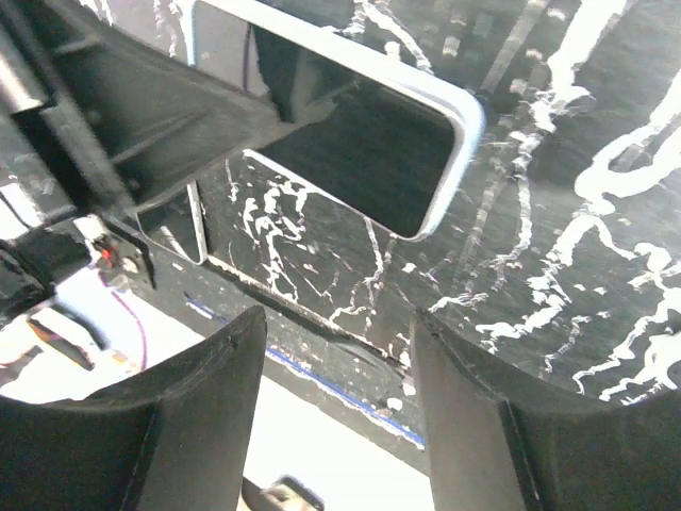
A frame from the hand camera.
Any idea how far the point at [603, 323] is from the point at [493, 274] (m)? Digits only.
0.055

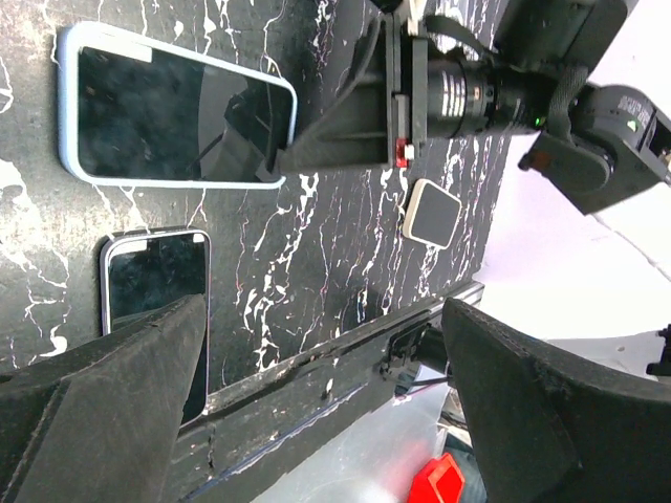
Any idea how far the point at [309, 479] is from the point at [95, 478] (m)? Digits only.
0.485

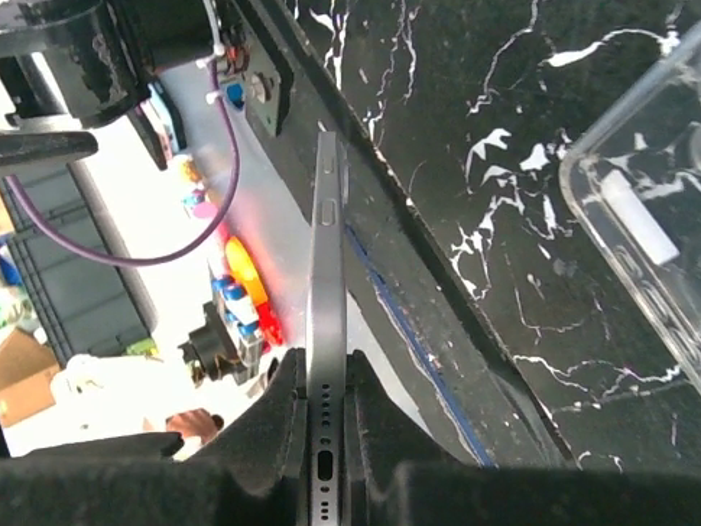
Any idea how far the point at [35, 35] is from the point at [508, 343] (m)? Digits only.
0.307

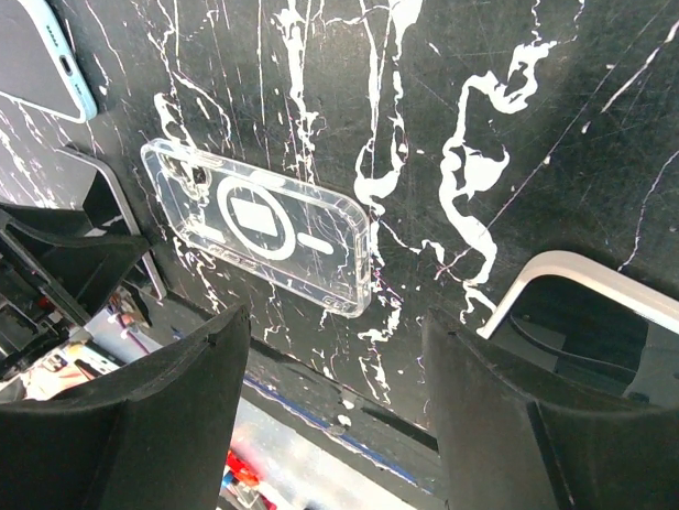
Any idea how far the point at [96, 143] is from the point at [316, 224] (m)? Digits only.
0.198

